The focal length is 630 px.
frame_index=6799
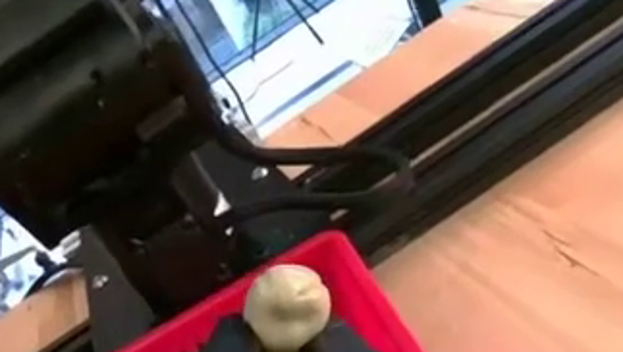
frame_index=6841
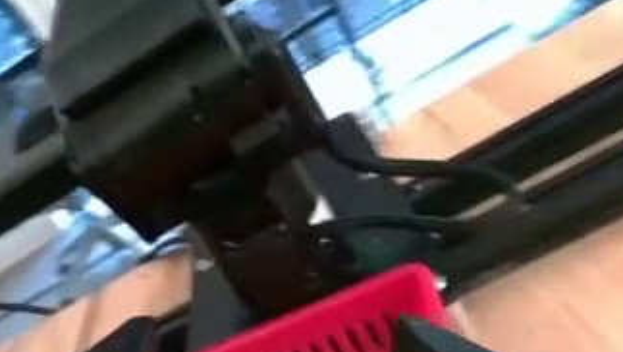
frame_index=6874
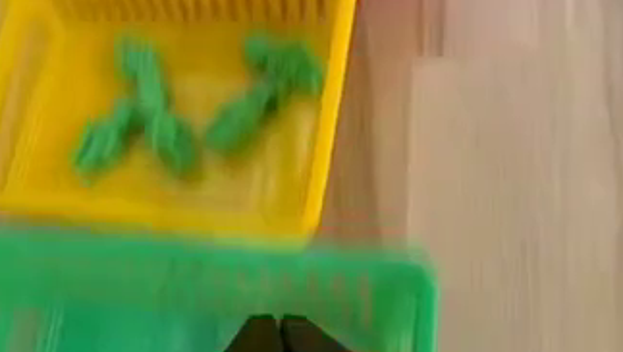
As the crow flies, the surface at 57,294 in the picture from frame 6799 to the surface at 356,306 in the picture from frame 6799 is 26.7 cm.
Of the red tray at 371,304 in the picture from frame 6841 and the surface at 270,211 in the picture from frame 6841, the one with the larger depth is the surface at 270,211 in the picture from frame 6841.
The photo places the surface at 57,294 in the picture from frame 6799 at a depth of 39.2 cm.
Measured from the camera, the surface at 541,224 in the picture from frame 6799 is 25.6 cm away.
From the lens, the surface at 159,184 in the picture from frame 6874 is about 24.1 cm away.
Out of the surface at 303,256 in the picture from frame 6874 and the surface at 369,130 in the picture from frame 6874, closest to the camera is the surface at 303,256 in the picture from frame 6874.
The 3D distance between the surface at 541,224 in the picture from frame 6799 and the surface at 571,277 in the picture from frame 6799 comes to 3.2 cm.
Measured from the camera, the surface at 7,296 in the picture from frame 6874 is 20.3 cm away.
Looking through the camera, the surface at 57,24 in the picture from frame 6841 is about 22.4 cm away.
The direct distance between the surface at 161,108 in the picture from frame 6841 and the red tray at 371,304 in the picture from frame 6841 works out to 9.7 cm.
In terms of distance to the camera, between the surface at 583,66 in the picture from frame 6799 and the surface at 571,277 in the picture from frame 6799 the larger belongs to the surface at 583,66 in the picture from frame 6799.
